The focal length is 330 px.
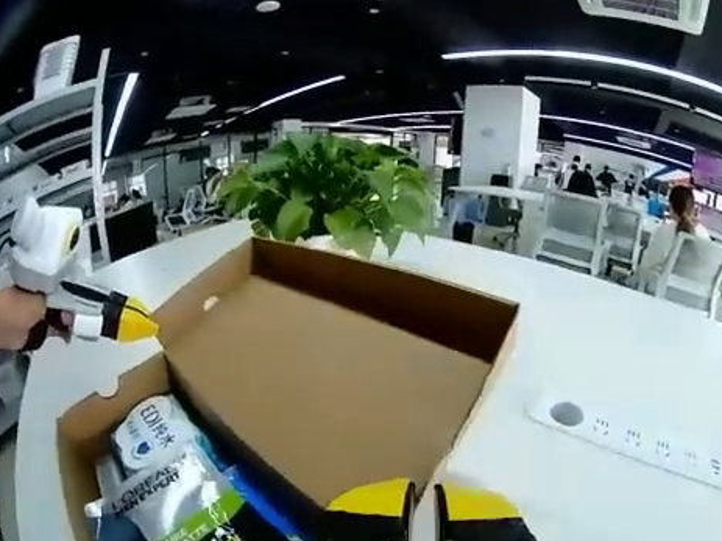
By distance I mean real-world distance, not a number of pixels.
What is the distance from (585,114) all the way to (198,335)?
6.943 meters

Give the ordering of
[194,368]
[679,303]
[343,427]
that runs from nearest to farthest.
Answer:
[343,427] < [194,368] < [679,303]

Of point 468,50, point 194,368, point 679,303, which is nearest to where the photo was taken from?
point 194,368

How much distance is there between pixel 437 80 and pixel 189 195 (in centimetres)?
448.7

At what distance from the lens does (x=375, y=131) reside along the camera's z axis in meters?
6.257

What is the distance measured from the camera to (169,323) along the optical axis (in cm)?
29.7

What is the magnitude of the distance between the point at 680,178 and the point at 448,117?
4.584m

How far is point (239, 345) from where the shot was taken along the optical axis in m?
0.274

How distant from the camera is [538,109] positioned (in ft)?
16.062

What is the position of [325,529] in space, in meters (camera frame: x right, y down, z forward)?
(-0.013, 0.066, 0.066)

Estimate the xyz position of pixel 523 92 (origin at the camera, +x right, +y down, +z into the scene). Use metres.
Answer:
(2.442, -3.084, 4.401)

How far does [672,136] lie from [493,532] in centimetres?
713.8

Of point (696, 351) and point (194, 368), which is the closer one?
point (194, 368)

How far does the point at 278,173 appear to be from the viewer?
1.686ft

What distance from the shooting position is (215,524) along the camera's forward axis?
0.471 ft

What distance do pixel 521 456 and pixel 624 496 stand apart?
0.115 metres

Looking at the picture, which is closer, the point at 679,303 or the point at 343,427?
the point at 343,427

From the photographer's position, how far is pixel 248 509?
15.7 centimetres

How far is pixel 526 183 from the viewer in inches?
172.32

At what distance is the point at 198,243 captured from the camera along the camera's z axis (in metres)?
1.211

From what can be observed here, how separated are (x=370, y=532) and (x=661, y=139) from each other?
7.177 m

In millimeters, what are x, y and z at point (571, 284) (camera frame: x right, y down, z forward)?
(489, 17, 659)

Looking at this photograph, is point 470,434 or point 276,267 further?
point 276,267
